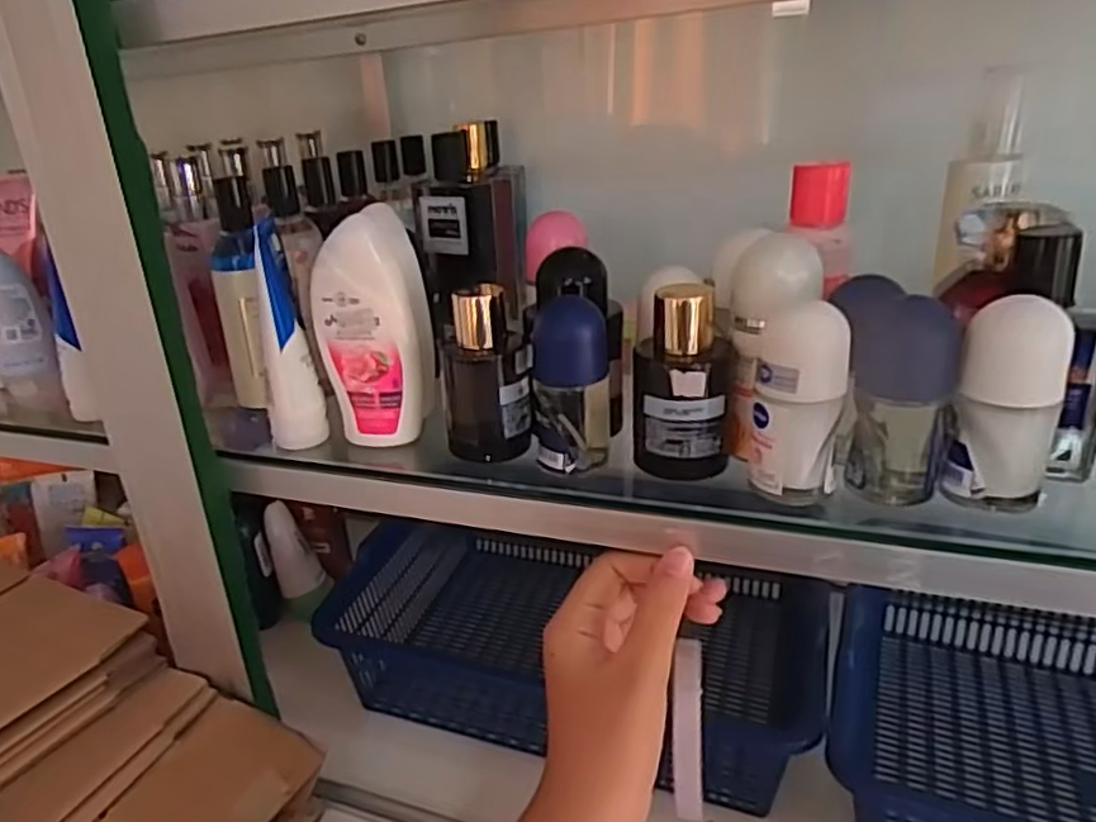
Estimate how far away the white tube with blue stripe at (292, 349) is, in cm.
44.6
